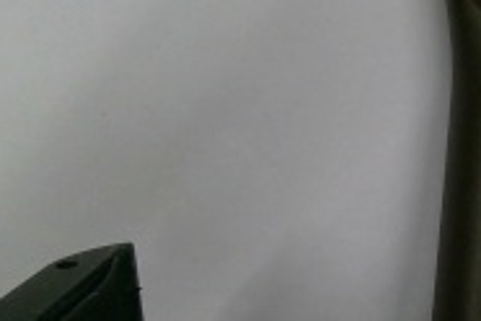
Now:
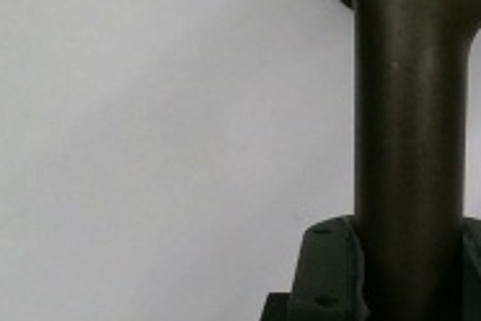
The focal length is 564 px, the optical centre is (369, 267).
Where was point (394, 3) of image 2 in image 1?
moved
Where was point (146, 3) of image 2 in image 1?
out of view
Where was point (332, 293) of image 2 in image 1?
on the gripper
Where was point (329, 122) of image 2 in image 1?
out of view
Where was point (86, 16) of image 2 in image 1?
out of view
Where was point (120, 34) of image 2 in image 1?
out of view
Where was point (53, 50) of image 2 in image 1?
out of view
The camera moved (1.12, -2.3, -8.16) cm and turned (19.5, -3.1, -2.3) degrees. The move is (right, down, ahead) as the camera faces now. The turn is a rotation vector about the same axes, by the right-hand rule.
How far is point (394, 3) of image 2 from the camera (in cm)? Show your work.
Same point in image 1: it moved, so can't triangulate
Estimated depth ≈ 8.4 cm
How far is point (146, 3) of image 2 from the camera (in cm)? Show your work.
Same point in image 1: out of view, so can't triangulate
Estimated depth ≈ 26.6 cm
